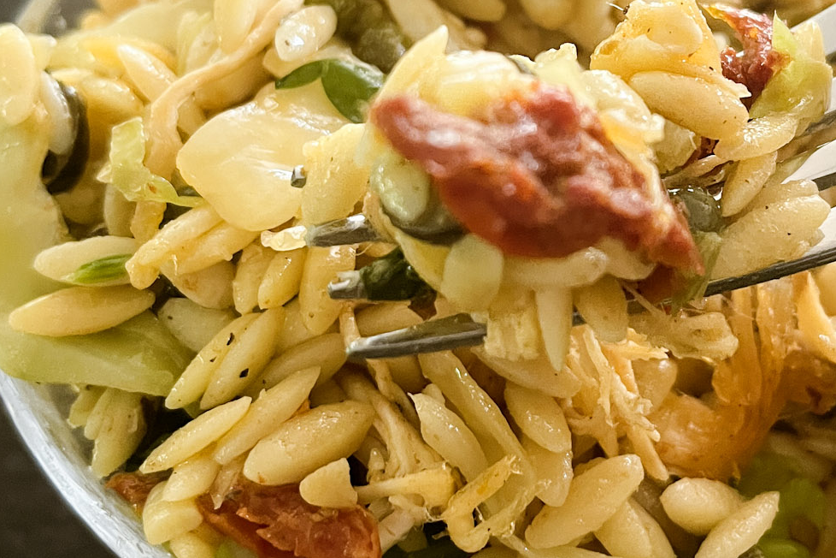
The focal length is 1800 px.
Calculate the distance from the spot at (781, 325) to the fork tine near (420, 339).
Answer:
4 centimeters.
What is the Euclidean distance between the sun-dried tomato near (537, 175) and the shredded chicken near (749, 388)?
Answer:
5 centimeters.
Which is farther away in this picture, the shredded chicken near (749, 388) or the sun-dried tomato near (537, 175)?
1) the shredded chicken
2) the sun-dried tomato
Answer:
1
Need to know the nearer one: the spot at (781, 325) or the spot at (495, 126).
1) the spot at (495, 126)
2) the spot at (781, 325)
Answer:
1
What's the distance to the fork tine near (420, 339) from the camera position?
1) 31 centimeters
2) 15 centimeters
3) 65 centimeters
4) 7 centimeters
Answer:
2
